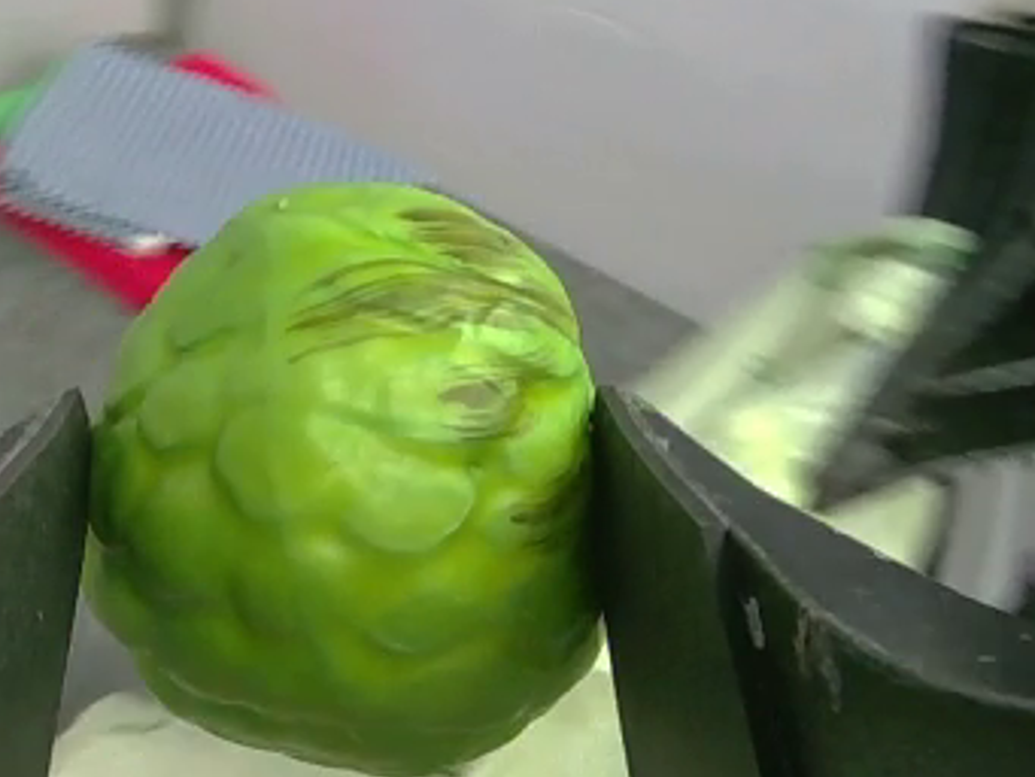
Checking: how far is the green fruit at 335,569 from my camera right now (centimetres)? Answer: ~12.0 centimetres.
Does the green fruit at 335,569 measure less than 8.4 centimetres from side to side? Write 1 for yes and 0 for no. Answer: 1
